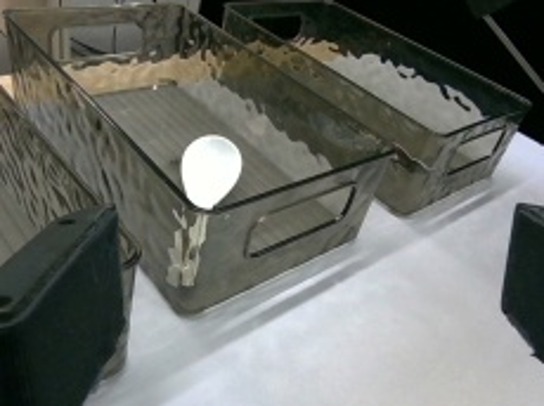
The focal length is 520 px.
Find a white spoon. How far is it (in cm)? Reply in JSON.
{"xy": [209, 161], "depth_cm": 36.7}
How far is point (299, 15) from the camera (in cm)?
56.5
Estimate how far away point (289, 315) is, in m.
0.296
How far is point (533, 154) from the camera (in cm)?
54.4
